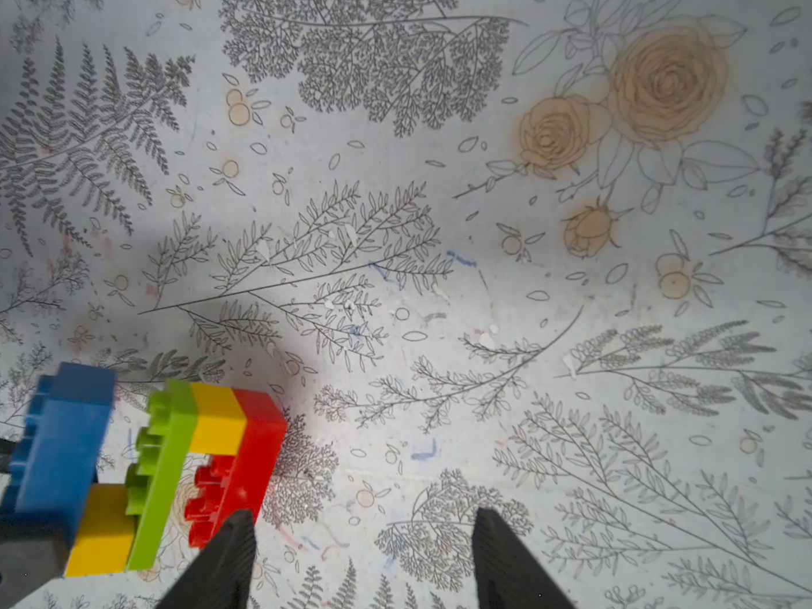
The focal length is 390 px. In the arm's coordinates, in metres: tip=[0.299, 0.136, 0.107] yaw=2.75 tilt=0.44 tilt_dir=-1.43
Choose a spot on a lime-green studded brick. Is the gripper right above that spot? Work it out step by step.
Lime-green studded brick: pixel (173, 414)
Spot straight below the gripper: (410, 404)
Gap right in the picture ~ -0.081 m
Gap up in the picture ~ 0.009 m, ignoring height (the point only appears below the landing spot because of the viewpoint)
Picture right, in the arm's axes = (cos(yaw), sin(yaw)) = (cos(2.75), sin(2.75)) = (-0.924, 0.382)
Picture up, in the arm's axes = (-sin(yaw), cos(yaw)) = (-0.382, -0.924)
Move = gap right * picture right + gap up * picture up = -0.081 * (-0.924, 0.382) + 0.009 * (-0.382, -0.924) = (0.071, -0.039) m
Target = tip + move = (0.299, 0.136) + (0.071, -0.039) = (0.370, 0.097) m
Distance to move = sqrt(0.071**2 + (-0.039)**2) = 0.081 m
Lined up (within 0.02 m)? 0.081 >= 0.02, so no
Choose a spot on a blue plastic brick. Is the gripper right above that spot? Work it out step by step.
Blue plastic brick: pixel (54, 460)
Spot straight below the gripper: (410, 404)
Gap right in the picture ~ -0.112 m
Gap up in the picture ~ -0.002 m
Picture right, in the arm's axes = (cos(yaw), sin(yaw)) = (cos(2.75), sin(2.75)) = (-0.924, 0.382)
Picture up, in the arm's axes = (-sin(yaw), cos(yaw)) = (-0.382, -0.924)
Move = gap right * picture right + gap up * picture up = -0.112 * (-0.924, 0.382) + (-0.002) * (-0.382, -0.924) = (0.104, -0.041) m
Target = tip + move = (0.299, 0.136) + (0.104, -0.041) = (0.403, 0.095) m
Distance to move = sqrt(0.104**2 + (-0.041)**2) = 0.112 m
Lined up (within 0.02 m)? 0.112 >= 0.02, so no
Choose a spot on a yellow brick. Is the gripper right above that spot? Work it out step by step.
Yellow brick: pixel (104, 539)
Spot straight below the gripper: (410, 404)
Gap right in the picture ~ -0.106 m
Gap up in the picture ~ -0.036 m
Picture right, in the arm's axes = (cos(yaw), sin(yaw)) = (cos(2.75), sin(2.75)) = (-0.924, 0.382)
Picture up, in the arm's axes = (-sin(yaw), cos(yaw)) = (-0.382, -0.924)
Move = gap right * picture right + gap up * picture up = -0.106 * (-0.924, 0.382) + (-0.036) * (-0.382, -0.924) = (0.112, -0.007) m
Target = tip + move = (0.299, 0.136) + (0.112, -0.007) = (0.411, 0.129) m
Distance to move = sqrt(0.112**2 + (-0.007)**2) = 0.112 m
Lined up (within 0.02 m)? 0.112 >= 0.02, so no
